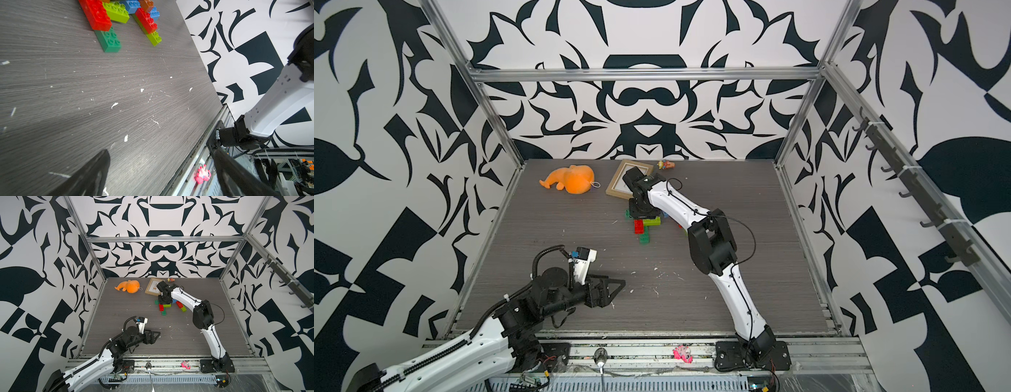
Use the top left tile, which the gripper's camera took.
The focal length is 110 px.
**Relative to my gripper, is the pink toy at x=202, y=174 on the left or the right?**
To reach the pink toy at x=202, y=174, the hand has to go right.

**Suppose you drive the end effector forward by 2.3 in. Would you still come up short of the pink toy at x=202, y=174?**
yes

